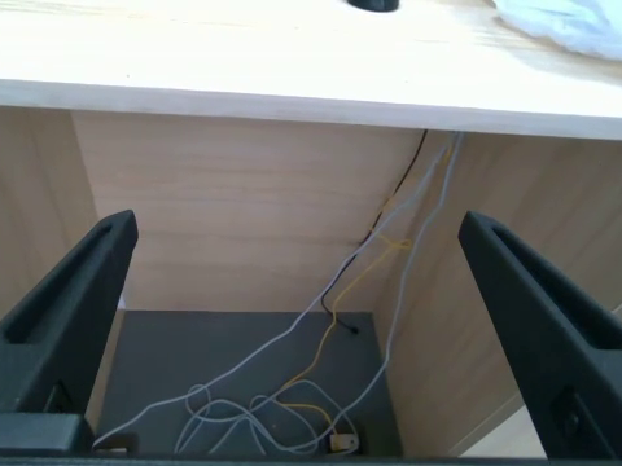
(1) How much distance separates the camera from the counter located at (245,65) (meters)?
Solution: Roughly 0.295 m
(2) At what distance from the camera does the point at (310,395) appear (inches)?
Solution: Roughly 43.0 in
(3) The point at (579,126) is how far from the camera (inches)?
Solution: Roughly 13.0 in
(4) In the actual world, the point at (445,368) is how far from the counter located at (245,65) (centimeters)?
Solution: Roughly 77.9 cm
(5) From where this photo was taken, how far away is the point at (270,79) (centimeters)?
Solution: Roughly 28.7 cm
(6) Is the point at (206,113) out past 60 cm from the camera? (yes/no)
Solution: No
